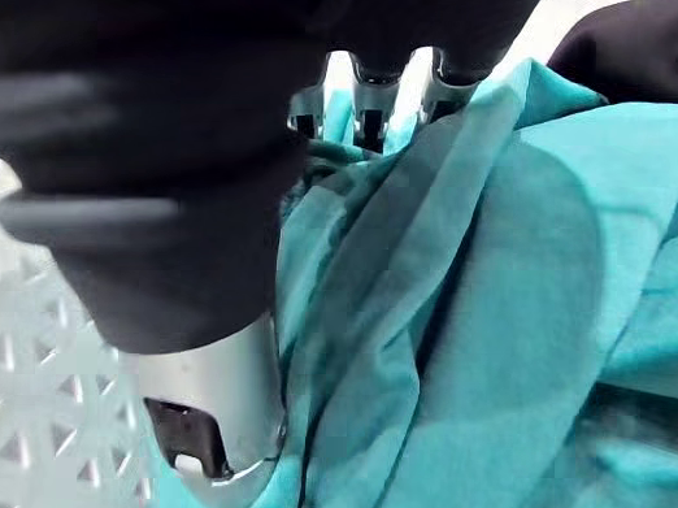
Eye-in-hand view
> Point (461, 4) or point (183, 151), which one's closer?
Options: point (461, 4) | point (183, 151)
point (183, 151)
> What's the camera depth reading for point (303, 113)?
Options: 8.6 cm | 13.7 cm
13.7 cm
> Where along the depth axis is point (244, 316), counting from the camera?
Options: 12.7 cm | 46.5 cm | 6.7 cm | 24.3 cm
6.7 cm
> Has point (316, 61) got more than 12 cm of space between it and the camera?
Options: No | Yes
No
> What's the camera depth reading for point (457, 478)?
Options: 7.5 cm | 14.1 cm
7.5 cm
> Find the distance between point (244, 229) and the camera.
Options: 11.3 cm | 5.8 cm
5.8 cm
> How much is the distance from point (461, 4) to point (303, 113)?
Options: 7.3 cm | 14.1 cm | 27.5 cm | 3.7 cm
7.3 cm
